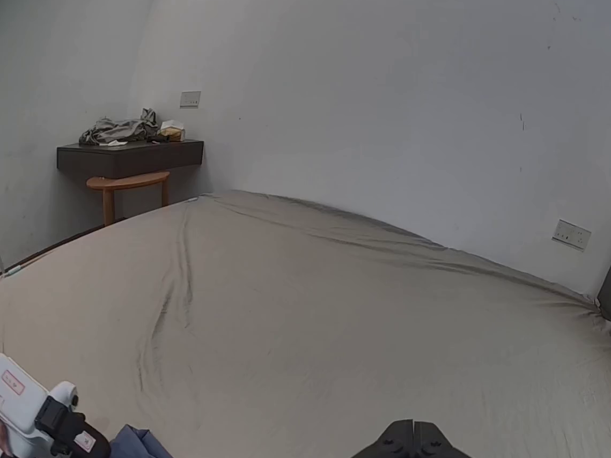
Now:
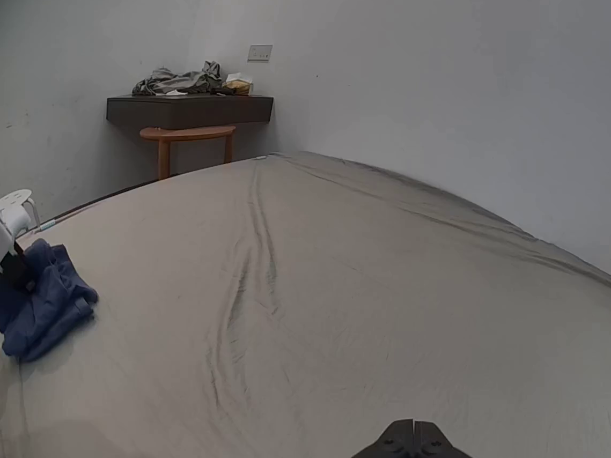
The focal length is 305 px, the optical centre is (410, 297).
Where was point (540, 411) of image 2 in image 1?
[402, 390]
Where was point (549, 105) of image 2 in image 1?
[443, 123]
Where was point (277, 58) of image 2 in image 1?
[206, 103]
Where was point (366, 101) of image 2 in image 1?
[282, 138]
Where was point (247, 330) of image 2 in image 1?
[166, 339]
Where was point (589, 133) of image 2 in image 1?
[484, 143]
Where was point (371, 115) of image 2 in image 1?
[287, 151]
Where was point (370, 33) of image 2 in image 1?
[283, 75]
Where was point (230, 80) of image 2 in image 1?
[164, 127]
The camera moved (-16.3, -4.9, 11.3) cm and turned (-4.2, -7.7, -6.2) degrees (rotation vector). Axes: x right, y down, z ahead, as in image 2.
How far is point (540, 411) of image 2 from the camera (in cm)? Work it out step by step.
Match in image 1: (402, 390)
Lens distortion: too large to triangulate
Estimated depth ~ 43.3 cm
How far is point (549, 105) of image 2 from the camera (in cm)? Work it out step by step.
Match in image 1: (443, 123)
Lens distortion: too large to triangulate
Estimated depth ~ 96.4 cm
